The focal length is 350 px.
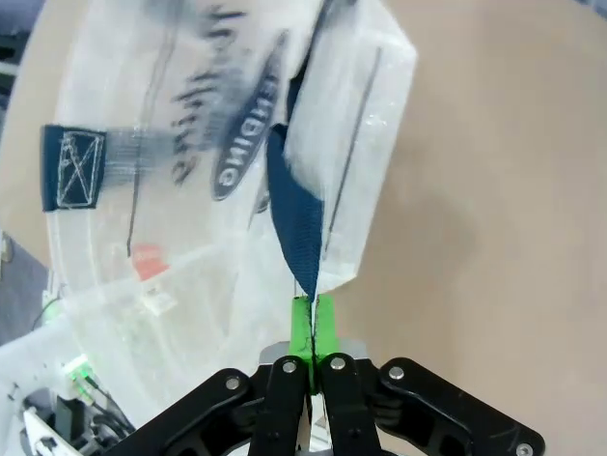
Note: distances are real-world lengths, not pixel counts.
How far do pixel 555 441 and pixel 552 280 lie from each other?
0.770 feet

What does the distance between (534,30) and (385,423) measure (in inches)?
16.15

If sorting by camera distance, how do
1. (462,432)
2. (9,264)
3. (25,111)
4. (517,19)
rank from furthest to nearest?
(9,264) → (25,111) → (517,19) → (462,432)

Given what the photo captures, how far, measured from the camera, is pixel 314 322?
0.131 meters

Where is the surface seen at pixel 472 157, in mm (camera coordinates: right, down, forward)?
(169, -71, 318)

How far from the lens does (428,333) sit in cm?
34.2

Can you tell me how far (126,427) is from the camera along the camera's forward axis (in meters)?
0.632

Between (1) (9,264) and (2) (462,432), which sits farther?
(1) (9,264)

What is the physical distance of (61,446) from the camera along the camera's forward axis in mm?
664

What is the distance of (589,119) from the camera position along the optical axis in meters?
0.279

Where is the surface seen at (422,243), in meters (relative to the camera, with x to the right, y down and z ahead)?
(0.119, 0.016, 0.337)

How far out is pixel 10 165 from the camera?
1.585 feet

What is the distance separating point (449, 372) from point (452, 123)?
0.868ft

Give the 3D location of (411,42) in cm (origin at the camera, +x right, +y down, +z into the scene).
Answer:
(11.3, -19.4, 32.0)

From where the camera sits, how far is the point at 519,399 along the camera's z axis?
0.321 meters

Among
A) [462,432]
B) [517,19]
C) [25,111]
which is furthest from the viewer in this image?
[25,111]

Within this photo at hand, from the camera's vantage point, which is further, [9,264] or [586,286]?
[9,264]

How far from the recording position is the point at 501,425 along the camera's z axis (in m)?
0.068

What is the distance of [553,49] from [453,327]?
33.1 centimetres

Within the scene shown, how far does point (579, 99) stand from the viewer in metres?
0.280

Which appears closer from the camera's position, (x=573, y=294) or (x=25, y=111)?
(x=573, y=294)

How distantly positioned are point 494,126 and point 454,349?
0.238 m

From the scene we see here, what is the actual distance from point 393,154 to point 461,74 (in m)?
0.115
